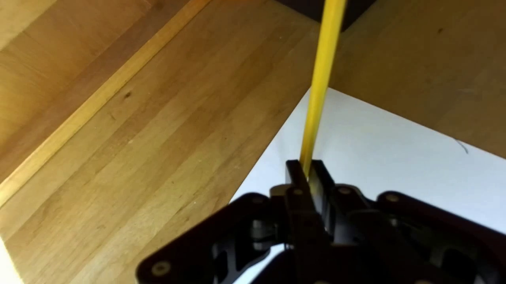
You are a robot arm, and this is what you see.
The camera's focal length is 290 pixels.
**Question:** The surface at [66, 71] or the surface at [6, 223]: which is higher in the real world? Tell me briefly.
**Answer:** The one that's higher is the surface at [66, 71].

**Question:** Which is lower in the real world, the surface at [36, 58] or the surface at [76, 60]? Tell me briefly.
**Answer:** Of the surface at [36, 58] and the surface at [76, 60], the surface at [76, 60] is lower.

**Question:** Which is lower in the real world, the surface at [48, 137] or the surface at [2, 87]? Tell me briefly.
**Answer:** Of the surface at [48, 137] and the surface at [2, 87], the surface at [48, 137] is lower.

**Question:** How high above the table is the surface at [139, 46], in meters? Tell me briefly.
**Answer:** Relative to the table, the height of the surface at [139, 46] is 0.019 meters.

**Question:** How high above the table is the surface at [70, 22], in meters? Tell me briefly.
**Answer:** Measured up from the table, the surface at [70, 22] is at 0.065 meters.

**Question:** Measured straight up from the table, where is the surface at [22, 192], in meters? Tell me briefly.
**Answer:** The surface at [22, 192] is 0.000 meters above the table.

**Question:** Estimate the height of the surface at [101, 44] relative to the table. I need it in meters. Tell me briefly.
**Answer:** Measured up from the table, the surface at [101, 44] is at 0.028 meters.

